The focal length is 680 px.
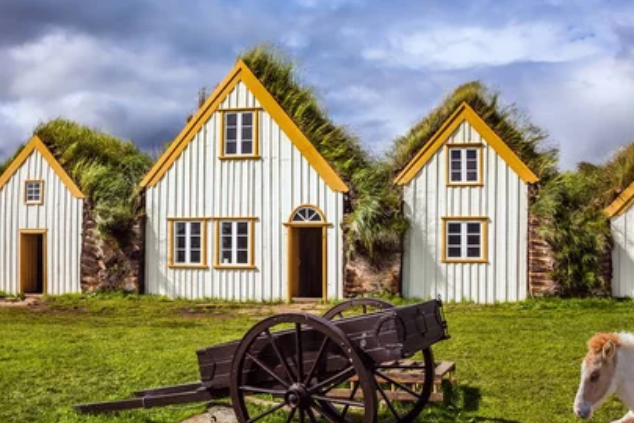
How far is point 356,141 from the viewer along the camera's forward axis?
67.2 feet

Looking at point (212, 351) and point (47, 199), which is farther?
point (47, 199)

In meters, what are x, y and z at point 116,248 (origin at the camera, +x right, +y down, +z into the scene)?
(-6.26, 1.15, 21.19)

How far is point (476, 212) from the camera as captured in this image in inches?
753

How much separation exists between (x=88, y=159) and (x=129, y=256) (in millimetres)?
4230

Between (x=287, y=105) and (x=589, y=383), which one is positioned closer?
(x=589, y=383)

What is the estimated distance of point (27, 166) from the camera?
22.8 metres

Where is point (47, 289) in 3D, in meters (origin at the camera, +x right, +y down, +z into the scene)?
(-8.80, 2.53, 22.15)

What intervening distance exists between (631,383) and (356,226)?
12988 mm

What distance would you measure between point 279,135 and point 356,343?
49.2ft

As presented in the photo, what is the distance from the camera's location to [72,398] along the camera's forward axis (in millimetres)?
8124

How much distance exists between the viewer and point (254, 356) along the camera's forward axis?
5.80m

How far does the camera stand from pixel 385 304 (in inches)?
267

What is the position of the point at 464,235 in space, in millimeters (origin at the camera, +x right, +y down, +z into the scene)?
(4116, 677, 19200)

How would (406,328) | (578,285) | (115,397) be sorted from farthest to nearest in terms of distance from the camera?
(578,285)
(115,397)
(406,328)

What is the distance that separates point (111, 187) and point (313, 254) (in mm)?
6790

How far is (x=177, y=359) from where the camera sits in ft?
33.8

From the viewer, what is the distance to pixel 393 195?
1947cm

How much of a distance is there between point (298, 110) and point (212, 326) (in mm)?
7852

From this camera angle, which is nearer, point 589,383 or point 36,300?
point 589,383

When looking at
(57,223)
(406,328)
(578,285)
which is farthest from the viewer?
(57,223)

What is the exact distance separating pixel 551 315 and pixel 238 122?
1027 cm

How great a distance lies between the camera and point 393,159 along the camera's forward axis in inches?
796
